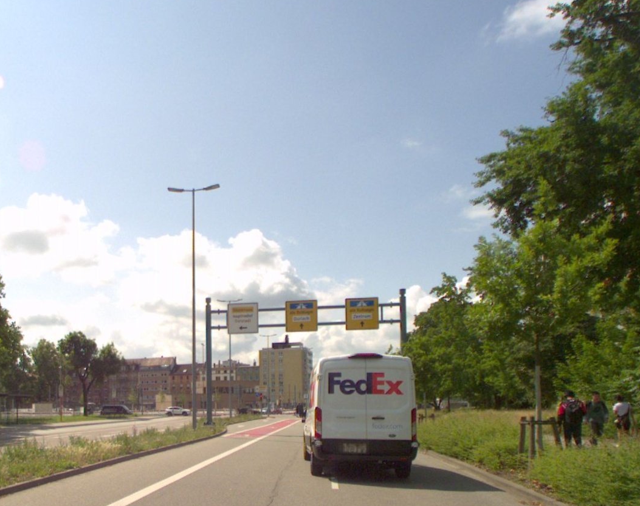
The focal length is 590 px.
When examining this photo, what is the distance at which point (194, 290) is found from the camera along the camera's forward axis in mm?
29376

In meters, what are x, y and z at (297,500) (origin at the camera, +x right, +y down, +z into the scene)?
(-0.29, 3.70, 8.91)

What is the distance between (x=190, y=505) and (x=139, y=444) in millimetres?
8542

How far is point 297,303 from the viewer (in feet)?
114

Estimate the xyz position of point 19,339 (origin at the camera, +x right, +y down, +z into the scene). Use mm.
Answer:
(-30155, 7604, 54705)

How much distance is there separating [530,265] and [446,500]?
599 cm

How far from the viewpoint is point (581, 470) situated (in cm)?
870

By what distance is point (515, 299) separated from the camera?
13.9 meters

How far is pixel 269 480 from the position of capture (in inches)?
437

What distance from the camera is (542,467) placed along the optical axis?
392 inches

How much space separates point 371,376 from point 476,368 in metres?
49.0

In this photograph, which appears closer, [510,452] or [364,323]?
[510,452]

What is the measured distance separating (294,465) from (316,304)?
2088 centimetres

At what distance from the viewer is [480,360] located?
193ft

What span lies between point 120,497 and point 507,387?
165 feet

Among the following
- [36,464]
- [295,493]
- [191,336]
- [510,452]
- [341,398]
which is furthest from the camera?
[191,336]

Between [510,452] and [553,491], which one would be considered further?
[510,452]

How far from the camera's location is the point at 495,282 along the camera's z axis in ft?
44.4

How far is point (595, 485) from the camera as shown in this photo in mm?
7990

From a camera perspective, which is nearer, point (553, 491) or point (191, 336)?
point (553, 491)

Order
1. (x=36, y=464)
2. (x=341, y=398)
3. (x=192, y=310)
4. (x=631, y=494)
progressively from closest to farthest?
1. (x=631, y=494)
2. (x=36, y=464)
3. (x=341, y=398)
4. (x=192, y=310)

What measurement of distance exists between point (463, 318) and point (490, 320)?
60cm

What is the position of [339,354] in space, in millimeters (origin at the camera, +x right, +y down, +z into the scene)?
(341, 1952, 12245)
